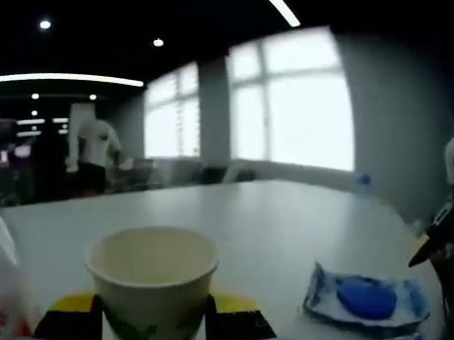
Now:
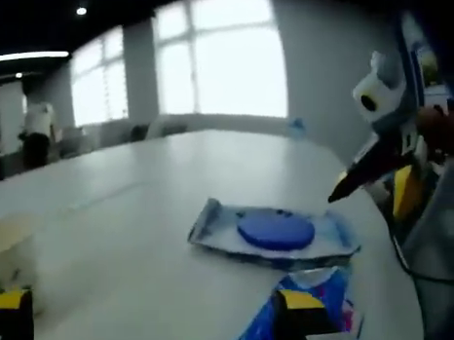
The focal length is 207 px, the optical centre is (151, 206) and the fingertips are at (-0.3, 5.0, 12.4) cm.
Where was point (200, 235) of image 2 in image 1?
[313, 301]
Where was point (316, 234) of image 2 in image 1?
[397, 303]
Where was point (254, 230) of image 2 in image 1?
[355, 299]
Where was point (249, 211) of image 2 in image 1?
[345, 279]
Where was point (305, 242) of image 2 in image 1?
[391, 310]
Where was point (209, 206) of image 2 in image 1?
[317, 271]
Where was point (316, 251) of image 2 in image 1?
[398, 320]
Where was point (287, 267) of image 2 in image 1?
[379, 334]
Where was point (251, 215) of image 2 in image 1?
[348, 283]
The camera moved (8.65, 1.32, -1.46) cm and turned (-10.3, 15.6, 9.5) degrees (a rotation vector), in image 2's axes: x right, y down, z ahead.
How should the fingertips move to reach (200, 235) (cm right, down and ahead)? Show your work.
Match in image 1: (313, 301)
Lens distortion: too large to triangulate
Estimated depth ≈ 23.7 cm
Right of the camera ≈ 5.8 cm
Down from the camera ≈ 3.5 cm
From the fingertips = (right, down, depth) − fingertips = (5.8, 3.5, 23.7) − (-0.3, 5.0, 12.4) = (6.1, -1.5, 11.3) cm
Between the fingers? no
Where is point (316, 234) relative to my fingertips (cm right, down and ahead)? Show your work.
Match in image 1: (397, 303)
Lens distortion: too large to triangulate
Estimated depth ≈ 20.2 cm
Right of the camera ≈ 21.2 cm
Down from the camera ≈ 3.6 cm
From the fingertips = (right, down, depth) − fingertips = (21.2, 3.6, 20.2) − (-0.3, 5.0, 12.4) = (21.5, -1.4, 7.8) cm
Between the fingers? no
